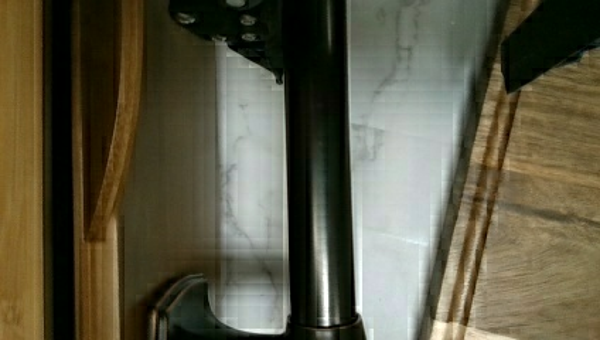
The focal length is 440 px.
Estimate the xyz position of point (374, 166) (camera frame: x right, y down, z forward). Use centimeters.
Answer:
(3.4, 0.0, 21.7)

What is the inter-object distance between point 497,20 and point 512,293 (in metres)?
0.129

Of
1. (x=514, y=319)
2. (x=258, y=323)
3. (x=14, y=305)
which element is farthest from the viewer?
(x=258, y=323)

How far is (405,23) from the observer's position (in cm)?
21.7

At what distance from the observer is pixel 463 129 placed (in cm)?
21.4

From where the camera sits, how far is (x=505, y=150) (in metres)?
0.200

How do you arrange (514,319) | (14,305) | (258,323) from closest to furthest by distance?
(14,305) → (514,319) → (258,323)

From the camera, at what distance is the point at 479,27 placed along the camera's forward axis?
21.4 cm

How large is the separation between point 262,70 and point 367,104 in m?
0.056

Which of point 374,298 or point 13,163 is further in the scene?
point 374,298

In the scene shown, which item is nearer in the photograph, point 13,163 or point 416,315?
point 13,163

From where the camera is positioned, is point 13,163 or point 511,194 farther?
point 511,194

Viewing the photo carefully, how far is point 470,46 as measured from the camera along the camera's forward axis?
0.214 m

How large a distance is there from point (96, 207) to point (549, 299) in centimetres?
19.0

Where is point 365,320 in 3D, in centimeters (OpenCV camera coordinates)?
(2.9, 7.7, 21.7)

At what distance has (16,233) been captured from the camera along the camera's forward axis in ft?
0.322

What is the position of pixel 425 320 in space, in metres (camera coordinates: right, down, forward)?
(0.057, 0.074, 0.209)

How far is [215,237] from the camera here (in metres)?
0.209

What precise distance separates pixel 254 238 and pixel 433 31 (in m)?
0.136

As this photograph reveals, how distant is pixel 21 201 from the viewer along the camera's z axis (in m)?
0.098

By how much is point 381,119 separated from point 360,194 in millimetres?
39

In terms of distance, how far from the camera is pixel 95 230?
0.108m

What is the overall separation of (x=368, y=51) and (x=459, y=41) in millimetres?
44
